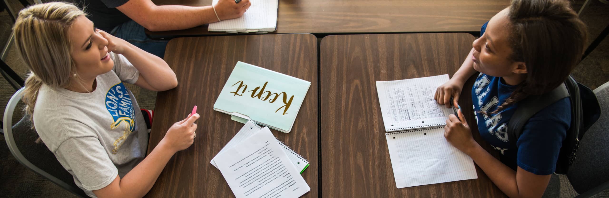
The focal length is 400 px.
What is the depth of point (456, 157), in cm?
130.2
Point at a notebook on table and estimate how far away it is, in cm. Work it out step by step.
Pixel: (420, 134)
Endpoints: (398, 80), (439, 181)
Size in the image = sqrt((439 - 398)**2 + (181 - 80)**2) = 109 px
True size ~ 36.6 cm
Distance = focal length * true size / size in the image = 400 * 36.6 / 109 = 134.3 cm
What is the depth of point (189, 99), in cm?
142.4
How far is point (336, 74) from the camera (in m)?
1.457
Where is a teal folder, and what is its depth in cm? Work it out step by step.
Pixel: (262, 97)
Endpoints: (220, 92), (301, 101)
Size in the image = sqrt((301 - 220)**2 + (101 - 92)**2) = 81 px
True size ~ 29.1 cm
Distance = focal length * true size / size in the image = 400 * 29.1 / 81 = 143.7 cm
